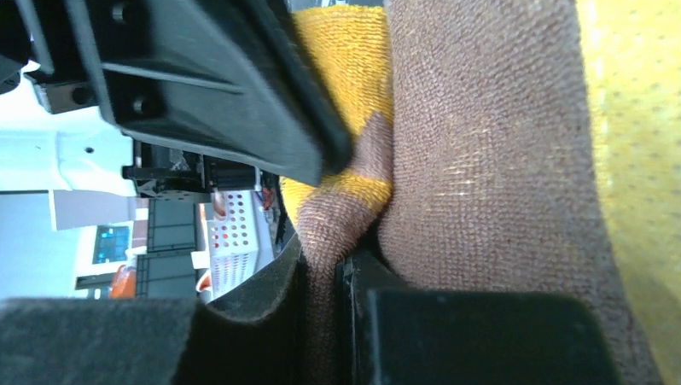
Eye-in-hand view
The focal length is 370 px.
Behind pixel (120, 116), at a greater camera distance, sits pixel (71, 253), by 333.2 cm.
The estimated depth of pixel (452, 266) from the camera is 8.9 cm.
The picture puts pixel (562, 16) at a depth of 6.5 cm.
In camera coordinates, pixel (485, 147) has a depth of 8.2 cm.
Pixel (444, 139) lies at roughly 9.3 cm from the camera.
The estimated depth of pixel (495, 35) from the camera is 7.7 cm.
